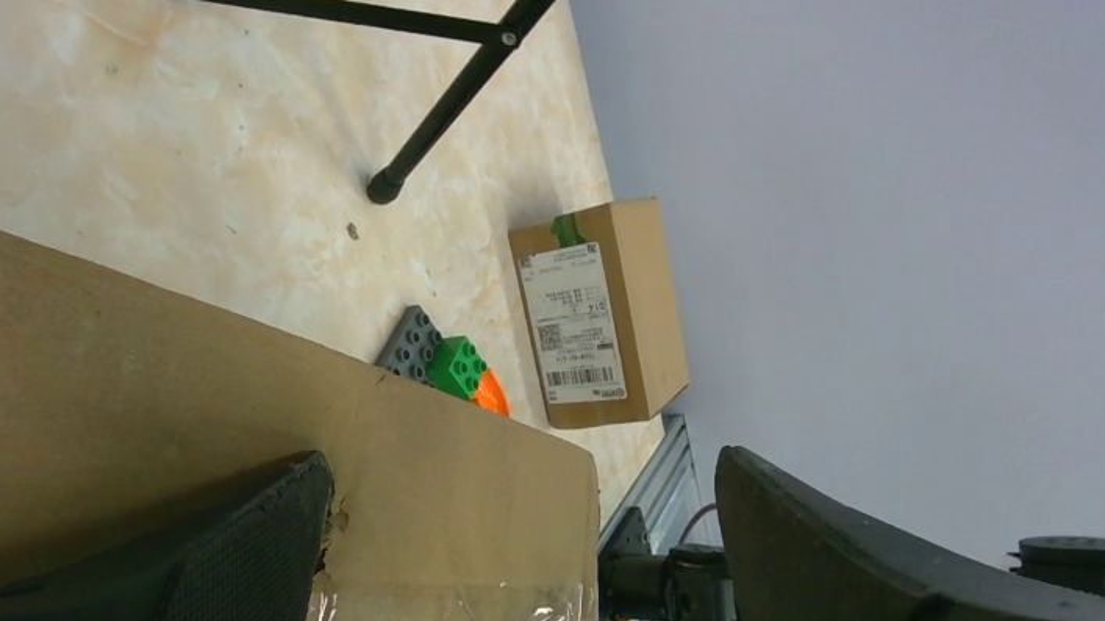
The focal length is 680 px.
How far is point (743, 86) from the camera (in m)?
0.72
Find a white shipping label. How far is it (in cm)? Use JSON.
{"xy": [565, 290], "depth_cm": 56.1}
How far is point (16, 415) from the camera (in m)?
0.10
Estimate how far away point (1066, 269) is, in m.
0.65
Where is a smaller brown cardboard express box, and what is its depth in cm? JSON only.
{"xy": [588, 257], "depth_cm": 54.4}
